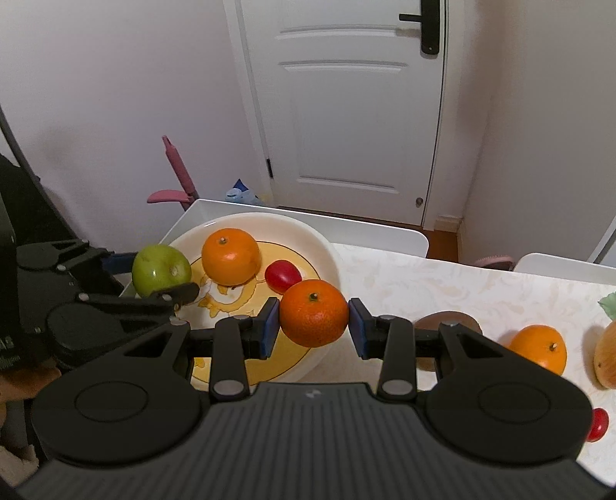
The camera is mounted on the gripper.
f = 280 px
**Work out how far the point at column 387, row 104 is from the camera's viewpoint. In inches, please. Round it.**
39 in

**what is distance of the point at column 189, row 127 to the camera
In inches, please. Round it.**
35 in

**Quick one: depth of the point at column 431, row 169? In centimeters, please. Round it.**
113 cm

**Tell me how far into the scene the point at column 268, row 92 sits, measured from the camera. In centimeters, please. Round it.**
110 cm

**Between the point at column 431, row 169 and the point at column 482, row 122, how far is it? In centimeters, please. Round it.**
31 cm

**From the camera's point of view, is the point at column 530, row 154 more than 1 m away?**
no

